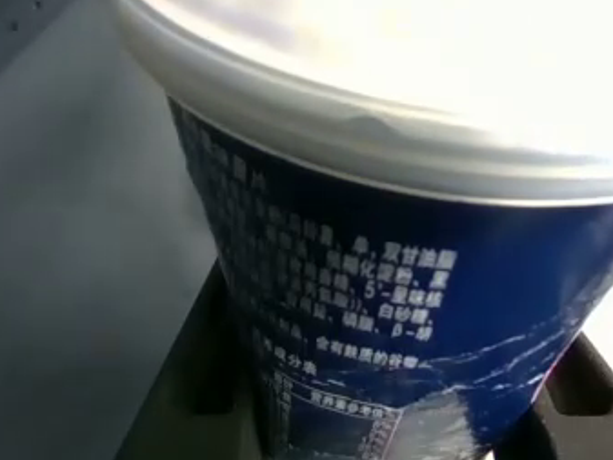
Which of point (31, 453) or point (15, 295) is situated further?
point (15, 295)

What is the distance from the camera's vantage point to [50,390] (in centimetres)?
24.0

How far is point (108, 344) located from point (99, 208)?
0.079 m

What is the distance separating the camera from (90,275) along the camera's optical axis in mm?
277

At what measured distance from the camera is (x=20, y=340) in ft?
0.829

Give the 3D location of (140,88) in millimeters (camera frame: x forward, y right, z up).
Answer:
(365, -100, 85)

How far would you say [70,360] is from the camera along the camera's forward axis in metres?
0.249

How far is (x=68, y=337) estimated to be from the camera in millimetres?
256

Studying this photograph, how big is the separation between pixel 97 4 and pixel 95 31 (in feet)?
0.118

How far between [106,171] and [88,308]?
0.278ft

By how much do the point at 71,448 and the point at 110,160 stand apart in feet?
0.514

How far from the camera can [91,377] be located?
0.805 ft

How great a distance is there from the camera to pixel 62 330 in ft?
0.845

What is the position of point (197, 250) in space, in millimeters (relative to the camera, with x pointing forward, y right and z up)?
(290, -53, -10)

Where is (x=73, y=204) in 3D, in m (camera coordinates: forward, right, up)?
(0.304, -0.118, 0.012)

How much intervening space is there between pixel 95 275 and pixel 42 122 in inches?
4.52

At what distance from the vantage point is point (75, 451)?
0.741 feet

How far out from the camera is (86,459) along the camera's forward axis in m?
0.225

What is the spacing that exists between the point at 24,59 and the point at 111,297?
0.192m
